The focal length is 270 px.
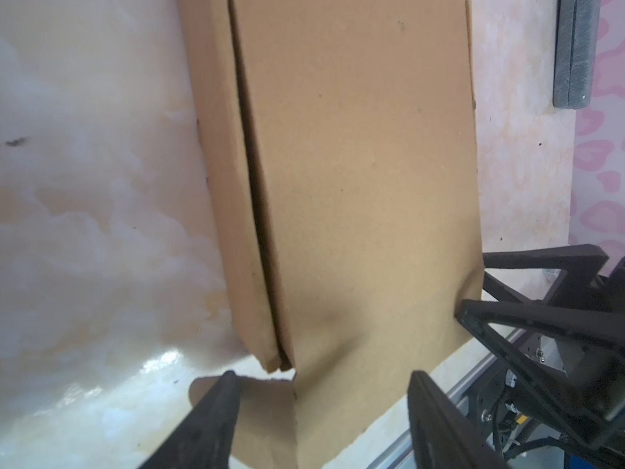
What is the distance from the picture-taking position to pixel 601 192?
1.554 ft

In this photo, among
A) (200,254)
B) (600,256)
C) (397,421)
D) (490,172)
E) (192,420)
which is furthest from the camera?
(490,172)

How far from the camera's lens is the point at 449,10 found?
0.458 feet

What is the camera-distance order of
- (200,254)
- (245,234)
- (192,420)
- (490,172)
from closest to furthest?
1. (192,420)
2. (245,234)
3. (200,254)
4. (490,172)

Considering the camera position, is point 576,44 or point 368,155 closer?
point 368,155

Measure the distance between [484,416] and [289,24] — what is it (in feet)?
1.300

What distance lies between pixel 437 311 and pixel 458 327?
0.091ft

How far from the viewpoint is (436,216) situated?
0.467 ft

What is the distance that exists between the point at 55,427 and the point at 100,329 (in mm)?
37

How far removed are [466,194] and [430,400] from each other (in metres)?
0.123

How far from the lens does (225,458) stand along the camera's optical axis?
8.3cm

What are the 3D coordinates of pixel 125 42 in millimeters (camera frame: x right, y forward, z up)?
(-75, 111, 72)

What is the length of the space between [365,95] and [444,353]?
5.50 inches

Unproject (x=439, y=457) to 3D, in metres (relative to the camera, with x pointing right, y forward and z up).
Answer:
(0.034, 0.071, -0.056)

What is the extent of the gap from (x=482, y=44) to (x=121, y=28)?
0.990ft

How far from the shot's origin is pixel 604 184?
0.469m

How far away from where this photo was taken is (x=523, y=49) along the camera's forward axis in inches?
12.16

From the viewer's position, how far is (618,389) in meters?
0.118

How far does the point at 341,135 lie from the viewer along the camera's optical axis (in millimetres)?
105

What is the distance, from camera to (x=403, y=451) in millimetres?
236

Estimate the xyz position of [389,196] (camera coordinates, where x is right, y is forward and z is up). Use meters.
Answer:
(0.035, 0.121, 0.016)

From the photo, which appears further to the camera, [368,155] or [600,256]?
[600,256]

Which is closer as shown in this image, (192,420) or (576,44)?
(192,420)
